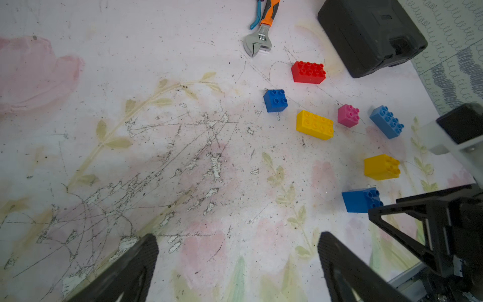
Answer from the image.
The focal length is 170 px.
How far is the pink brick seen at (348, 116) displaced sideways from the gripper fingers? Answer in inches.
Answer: right: 8.4 inches
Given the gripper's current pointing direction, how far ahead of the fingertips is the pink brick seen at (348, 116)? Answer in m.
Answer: 0.257 meters
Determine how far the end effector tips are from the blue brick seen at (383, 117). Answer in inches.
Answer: 16.7 inches
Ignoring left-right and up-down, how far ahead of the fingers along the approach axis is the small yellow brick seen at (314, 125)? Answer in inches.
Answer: 8.5 inches
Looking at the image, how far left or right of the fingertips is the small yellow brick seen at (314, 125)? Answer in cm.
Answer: right: 13.3 centimeters
